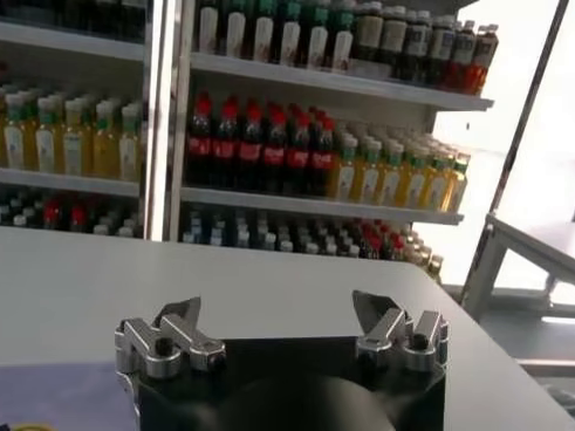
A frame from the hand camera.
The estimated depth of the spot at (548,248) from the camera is 88.3 centimeters.
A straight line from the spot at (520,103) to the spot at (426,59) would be 81.0 centimeters long.
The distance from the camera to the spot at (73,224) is 107.4 centimeters.
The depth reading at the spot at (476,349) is 45.3 centimeters.
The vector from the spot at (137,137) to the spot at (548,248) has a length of 103.9 centimeters.
